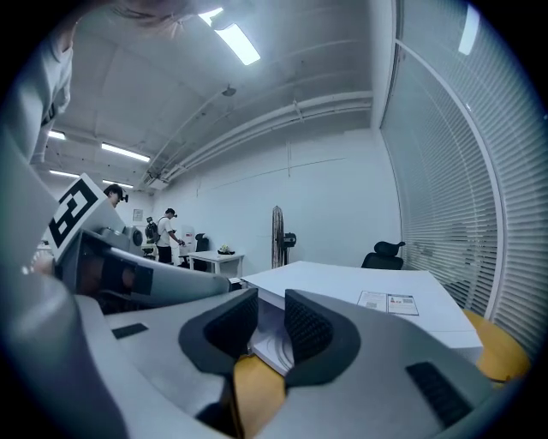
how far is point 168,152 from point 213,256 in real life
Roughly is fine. 3.33 m
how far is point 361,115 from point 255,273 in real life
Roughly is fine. 3.10 m
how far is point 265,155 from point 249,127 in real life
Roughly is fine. 0.58 m
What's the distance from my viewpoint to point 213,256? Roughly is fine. 1.99 m
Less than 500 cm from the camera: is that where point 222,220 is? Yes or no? Yes
